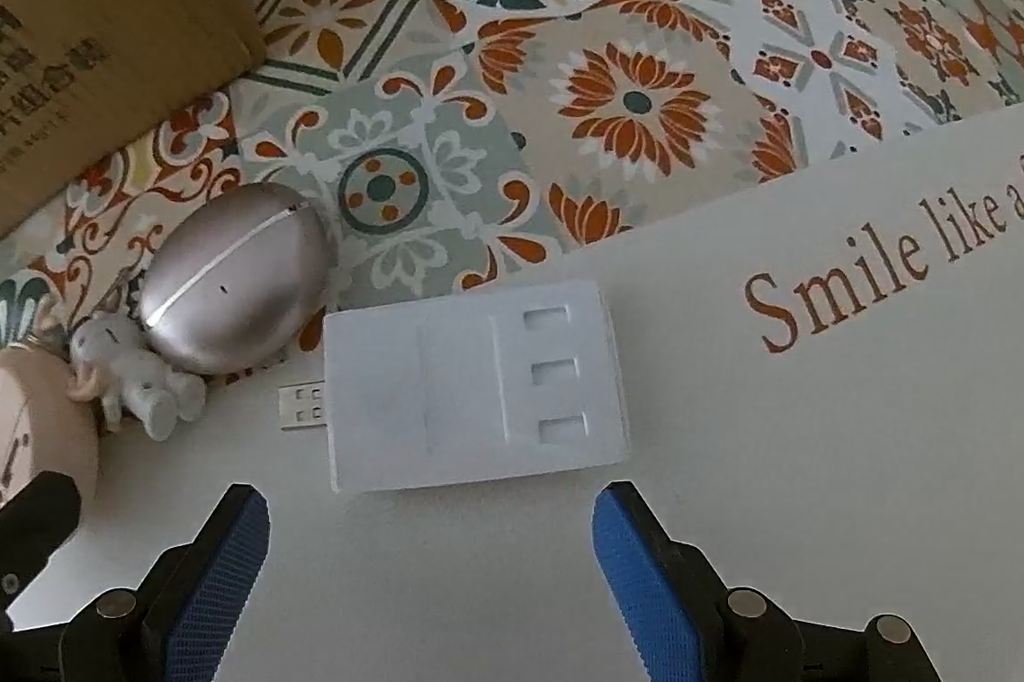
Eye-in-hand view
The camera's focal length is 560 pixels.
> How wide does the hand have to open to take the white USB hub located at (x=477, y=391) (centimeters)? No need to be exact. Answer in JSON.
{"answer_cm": 5}
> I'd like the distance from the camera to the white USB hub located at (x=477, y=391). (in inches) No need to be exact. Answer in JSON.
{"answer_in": 5}
